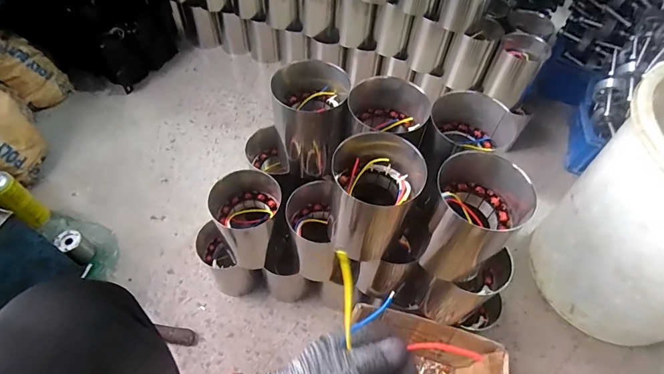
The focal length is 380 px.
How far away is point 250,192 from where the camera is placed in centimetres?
71.9

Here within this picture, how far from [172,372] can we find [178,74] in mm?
1081

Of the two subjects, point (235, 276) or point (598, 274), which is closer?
point (598, 274)

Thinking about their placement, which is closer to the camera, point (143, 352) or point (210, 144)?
point (143, 352)

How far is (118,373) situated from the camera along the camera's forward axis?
0.396 metres

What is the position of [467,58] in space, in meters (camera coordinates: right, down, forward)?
(0.369, -0.349, 1.021)

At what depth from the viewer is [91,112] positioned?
3.823ft

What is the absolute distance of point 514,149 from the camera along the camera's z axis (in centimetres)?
115.4

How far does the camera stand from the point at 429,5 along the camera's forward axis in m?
0.981

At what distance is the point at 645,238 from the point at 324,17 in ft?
3.144

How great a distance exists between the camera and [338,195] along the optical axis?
0.510m

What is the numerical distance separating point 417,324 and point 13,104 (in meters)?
1.102

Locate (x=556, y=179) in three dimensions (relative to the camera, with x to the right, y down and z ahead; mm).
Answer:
(648, -22, 1087)

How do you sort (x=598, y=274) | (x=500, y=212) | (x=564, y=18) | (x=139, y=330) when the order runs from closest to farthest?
(x=139, y=330) < (x=500, y=212) < (x=598, y=274) < (x=564, y=18)

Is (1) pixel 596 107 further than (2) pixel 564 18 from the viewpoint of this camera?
No

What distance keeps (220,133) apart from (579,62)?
1151 mm

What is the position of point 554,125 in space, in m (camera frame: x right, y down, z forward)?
(0.709, -0.197, 1.196)

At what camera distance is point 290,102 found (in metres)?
0.639

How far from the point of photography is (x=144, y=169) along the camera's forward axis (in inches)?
40.66

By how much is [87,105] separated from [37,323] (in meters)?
1.048

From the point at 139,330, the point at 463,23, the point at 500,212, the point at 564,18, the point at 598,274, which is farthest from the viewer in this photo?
the point at 564,18

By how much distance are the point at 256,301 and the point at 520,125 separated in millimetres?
865

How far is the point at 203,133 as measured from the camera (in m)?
1.134
